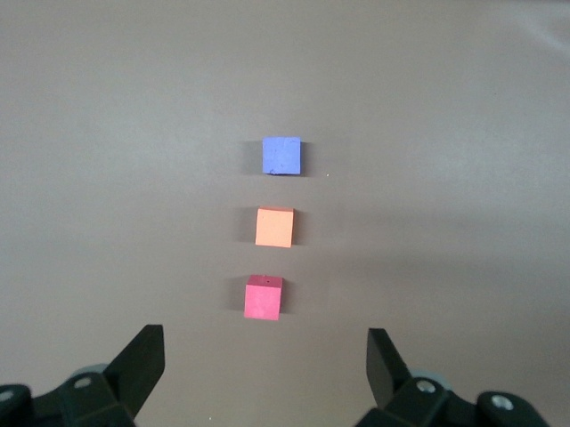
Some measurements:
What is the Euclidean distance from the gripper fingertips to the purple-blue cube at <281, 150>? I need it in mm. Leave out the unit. 432
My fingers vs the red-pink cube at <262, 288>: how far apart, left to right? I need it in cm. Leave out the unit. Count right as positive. -3.4
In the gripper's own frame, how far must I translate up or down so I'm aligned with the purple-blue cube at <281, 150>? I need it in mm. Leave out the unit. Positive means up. 135
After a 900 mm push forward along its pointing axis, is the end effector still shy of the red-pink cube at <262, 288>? No
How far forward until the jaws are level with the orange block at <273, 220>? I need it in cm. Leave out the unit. 40.7
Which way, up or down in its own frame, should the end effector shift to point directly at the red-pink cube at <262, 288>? down
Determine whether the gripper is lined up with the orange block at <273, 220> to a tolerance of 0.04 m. Yes
